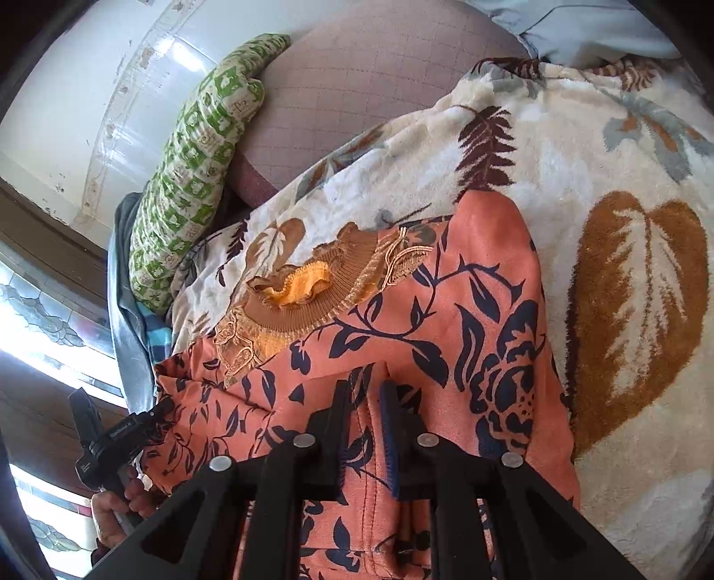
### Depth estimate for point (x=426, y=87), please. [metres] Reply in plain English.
Point (x=426, y=87) lies at roughly 0.264m from the camera.

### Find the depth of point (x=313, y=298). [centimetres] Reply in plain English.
The z-distance from the camera to point (x=313, y=298) is 22.4cm.

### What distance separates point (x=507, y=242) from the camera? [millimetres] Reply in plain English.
Point (x=507, y=242) is at a depth of 116mm.

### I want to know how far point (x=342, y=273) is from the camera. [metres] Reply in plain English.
Measured from the camera, point (x=342, y=273) is 0.214m away.

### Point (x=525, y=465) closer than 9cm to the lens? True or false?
True.

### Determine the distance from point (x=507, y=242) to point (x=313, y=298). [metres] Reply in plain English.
Between point (x=507, y=242) and point (x=313, y=298), the distance is 0.156m.

